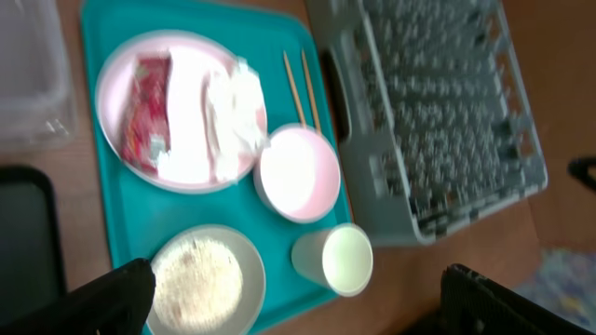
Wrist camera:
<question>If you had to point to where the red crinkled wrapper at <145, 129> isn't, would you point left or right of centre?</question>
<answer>Right.</answer>
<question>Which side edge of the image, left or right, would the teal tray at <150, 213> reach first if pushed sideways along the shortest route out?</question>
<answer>Left.</answer>
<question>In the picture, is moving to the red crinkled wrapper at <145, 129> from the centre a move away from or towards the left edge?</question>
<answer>Towards.</answer>
